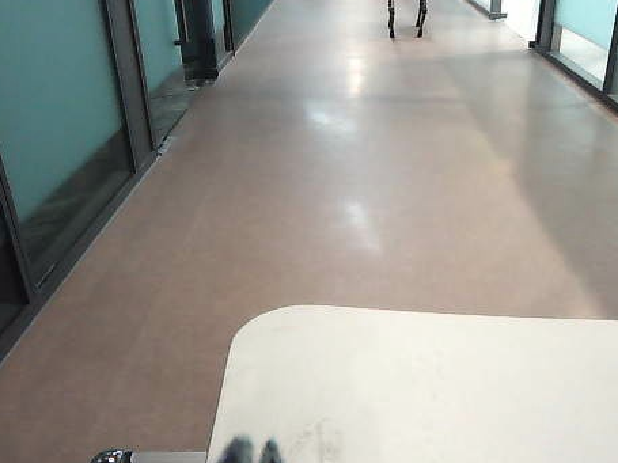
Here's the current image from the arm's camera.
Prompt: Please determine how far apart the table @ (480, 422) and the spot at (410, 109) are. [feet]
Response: 9.1 ft

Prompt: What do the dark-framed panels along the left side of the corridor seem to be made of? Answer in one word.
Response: Glass

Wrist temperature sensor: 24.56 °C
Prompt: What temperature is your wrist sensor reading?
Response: My wrist temperature sensor is reading 24.56 °C.

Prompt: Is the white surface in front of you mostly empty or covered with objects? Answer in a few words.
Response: Mostly empty

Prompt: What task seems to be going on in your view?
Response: No clear task can be seen, just a mostly bare white surface in a corridor with a pair of dark legs further along.

